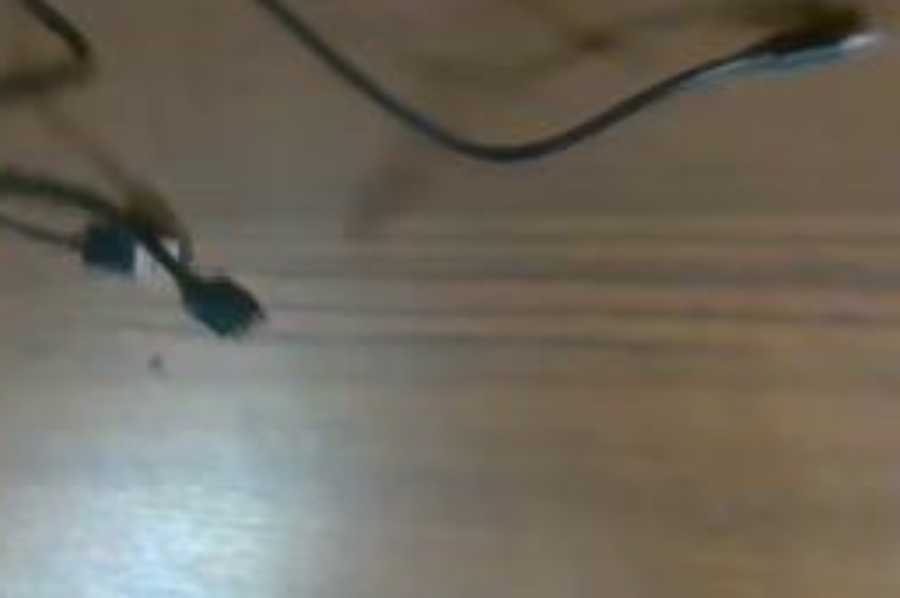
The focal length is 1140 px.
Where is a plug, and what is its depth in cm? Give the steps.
Location: (218, 302)
Opposite edges: (185, 278), (252, 328)
Size in the image = √((252 - 185)² + (328 - 278)²) = 84 px
Actual size ≈ 2.7 cm
Depth = focal length · actual size / size in the image = 1140 · 2.7 / 84 = 36.6 cm
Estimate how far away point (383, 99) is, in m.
0.308
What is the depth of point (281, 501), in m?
0.385
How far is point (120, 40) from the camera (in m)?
0.336
